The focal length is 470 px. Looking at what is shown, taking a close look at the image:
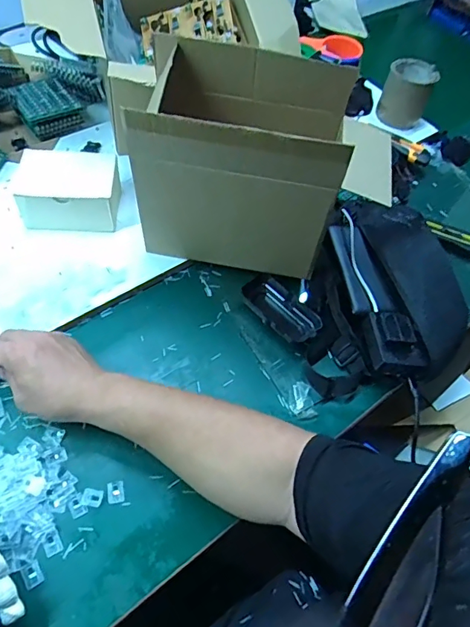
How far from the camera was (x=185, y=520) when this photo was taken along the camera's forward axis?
477 mm

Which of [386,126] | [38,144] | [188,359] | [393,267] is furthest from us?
[386,126]

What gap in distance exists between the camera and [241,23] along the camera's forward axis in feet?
2.210

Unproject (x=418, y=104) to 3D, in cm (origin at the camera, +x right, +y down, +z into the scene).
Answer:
(31.8, -36.3, 81.2)

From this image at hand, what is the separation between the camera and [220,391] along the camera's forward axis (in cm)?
55.4

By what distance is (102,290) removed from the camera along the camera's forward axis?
23.34 inches

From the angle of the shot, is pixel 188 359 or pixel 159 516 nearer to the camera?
pixel 159 516

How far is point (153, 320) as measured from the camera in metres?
0.596

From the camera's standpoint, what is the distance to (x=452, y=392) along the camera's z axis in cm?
69.8

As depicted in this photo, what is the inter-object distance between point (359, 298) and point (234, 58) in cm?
32.4

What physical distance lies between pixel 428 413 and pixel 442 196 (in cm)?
36.5

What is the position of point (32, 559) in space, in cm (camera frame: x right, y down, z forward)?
(-18.9, 23.0, 43.8)

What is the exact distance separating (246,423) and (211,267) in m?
0.255

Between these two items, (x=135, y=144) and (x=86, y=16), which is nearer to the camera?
(x=135, y=144)

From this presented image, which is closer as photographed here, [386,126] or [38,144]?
[38,144]

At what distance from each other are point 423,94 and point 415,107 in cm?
2.4

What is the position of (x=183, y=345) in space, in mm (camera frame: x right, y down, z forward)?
(-63, 39, 581)

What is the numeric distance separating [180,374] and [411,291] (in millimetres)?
307

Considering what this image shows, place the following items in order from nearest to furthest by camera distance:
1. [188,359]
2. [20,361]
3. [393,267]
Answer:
1. [20,361]
2. [188,359]
3. [393,267]

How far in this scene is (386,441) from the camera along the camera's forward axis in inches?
27.05

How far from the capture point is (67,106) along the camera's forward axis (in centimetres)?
73.0

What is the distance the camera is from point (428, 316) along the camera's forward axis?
586 mm

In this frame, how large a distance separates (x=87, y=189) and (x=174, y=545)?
43.5cm
